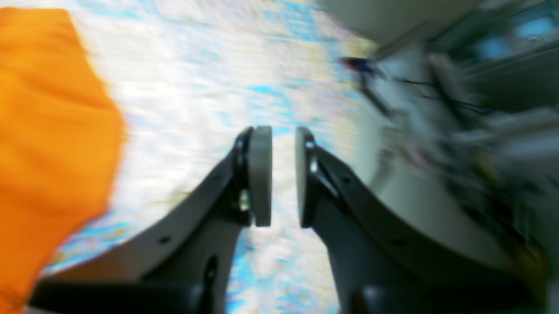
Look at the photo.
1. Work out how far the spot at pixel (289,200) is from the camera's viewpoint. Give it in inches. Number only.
14.5
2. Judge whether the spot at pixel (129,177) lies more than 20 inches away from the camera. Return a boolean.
false
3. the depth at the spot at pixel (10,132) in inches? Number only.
7.6
